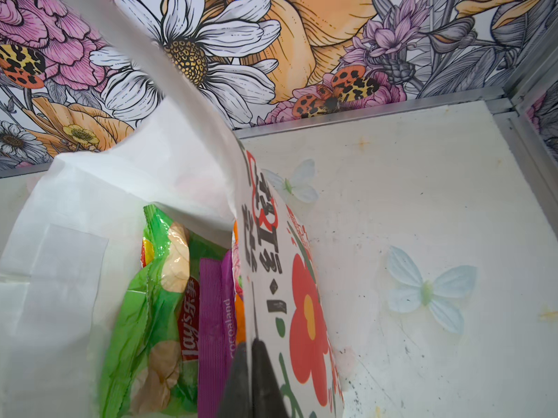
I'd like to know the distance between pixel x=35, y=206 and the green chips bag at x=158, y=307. 11.9 cm
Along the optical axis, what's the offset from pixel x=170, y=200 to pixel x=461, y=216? 18.4 cm
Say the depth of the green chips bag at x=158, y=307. 17.2 cm
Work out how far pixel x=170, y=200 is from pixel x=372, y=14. 36.7 cm
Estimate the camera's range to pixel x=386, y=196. 39.0 cm
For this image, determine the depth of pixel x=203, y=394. 13.4 cm
